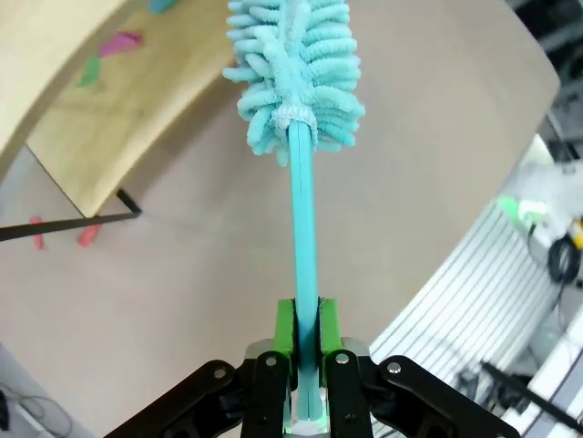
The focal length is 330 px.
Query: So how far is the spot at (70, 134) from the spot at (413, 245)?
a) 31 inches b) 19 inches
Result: b) 19 inches
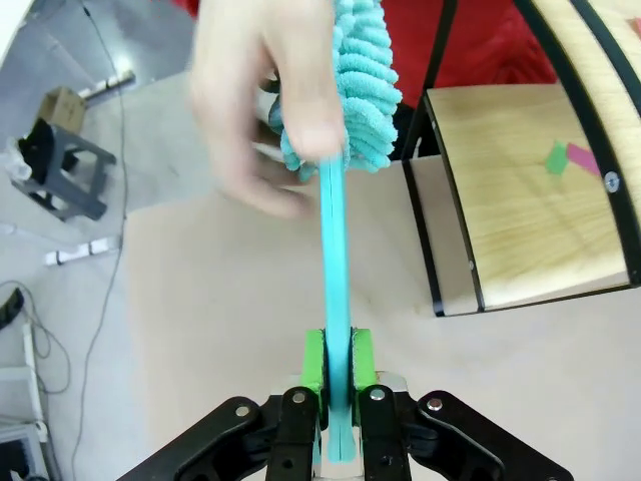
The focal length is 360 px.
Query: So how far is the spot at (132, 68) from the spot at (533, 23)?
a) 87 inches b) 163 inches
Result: a) 87 inches
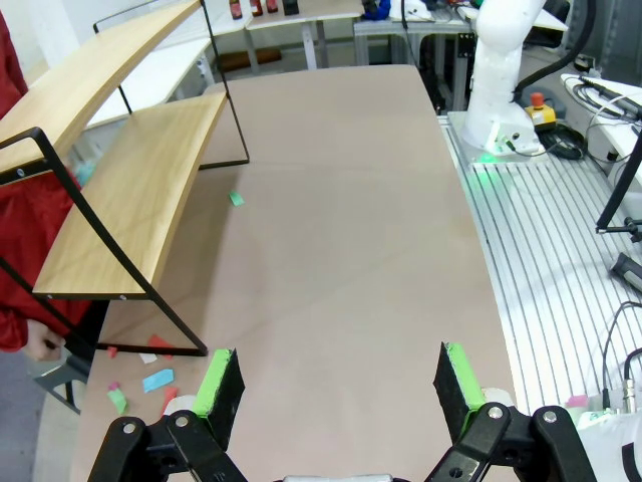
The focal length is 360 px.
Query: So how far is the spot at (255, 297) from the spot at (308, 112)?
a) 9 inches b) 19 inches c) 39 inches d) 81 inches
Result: b) 19 inches
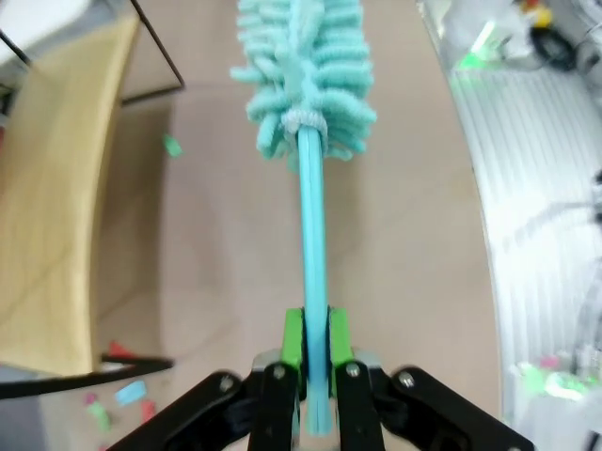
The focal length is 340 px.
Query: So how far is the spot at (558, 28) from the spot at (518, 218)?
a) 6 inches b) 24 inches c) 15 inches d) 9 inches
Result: b) 24 inches
